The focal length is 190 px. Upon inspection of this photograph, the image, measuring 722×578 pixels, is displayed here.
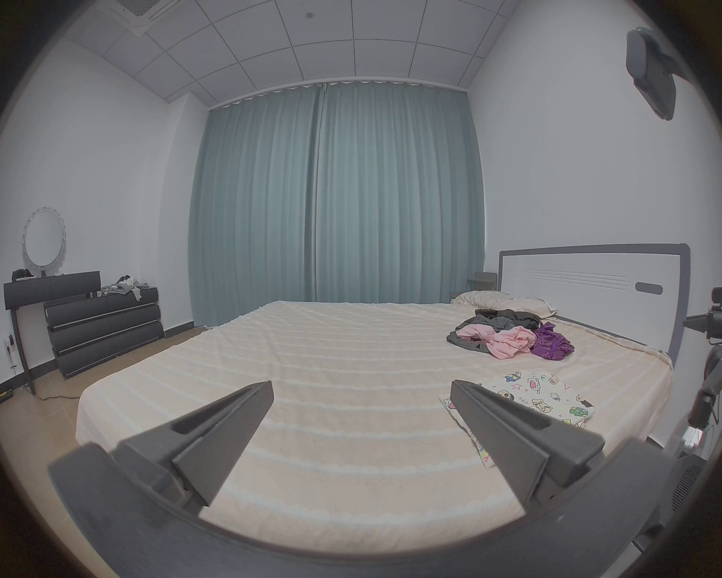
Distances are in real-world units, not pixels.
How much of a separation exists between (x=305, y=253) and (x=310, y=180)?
0.731 m

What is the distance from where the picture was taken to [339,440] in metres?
0.287

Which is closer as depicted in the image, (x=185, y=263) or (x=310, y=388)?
(x=310, y=388)

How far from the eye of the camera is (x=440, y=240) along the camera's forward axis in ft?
5.875

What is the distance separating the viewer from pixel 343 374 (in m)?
0.516

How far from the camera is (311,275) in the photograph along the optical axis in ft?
6.049

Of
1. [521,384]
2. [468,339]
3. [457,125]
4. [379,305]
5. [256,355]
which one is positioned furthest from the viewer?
[457,125]

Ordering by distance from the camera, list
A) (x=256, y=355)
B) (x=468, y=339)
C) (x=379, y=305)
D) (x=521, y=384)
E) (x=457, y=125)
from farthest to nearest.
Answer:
1. (x=457, y=125)
2. (x=379, y=305)
3. (x=468, y=339)
4. (x=256, y=355)
5. (x=521, y=384)

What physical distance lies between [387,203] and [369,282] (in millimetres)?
770

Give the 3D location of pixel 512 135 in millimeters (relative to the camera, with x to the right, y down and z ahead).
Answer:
(1300, -1317, 1114)

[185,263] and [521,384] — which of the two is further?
[185,263]

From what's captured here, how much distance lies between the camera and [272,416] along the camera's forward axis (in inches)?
13.12

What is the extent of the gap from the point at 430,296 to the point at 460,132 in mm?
1872

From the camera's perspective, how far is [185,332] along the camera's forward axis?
176.5 cm

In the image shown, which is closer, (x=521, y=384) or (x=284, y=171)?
(x=521, y=384)

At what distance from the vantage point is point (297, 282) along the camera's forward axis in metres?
1.841

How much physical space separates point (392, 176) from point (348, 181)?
1.415ft

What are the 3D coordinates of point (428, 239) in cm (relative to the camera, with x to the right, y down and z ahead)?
(66.2, -48.3, 179.3)

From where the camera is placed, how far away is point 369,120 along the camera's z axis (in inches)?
65.46

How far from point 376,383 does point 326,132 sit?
2.261 metres

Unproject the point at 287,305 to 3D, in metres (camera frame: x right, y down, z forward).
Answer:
(-0.539, 0.120, 1.403)

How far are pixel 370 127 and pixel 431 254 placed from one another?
1.465 metres

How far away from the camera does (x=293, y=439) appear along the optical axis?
27.7cm
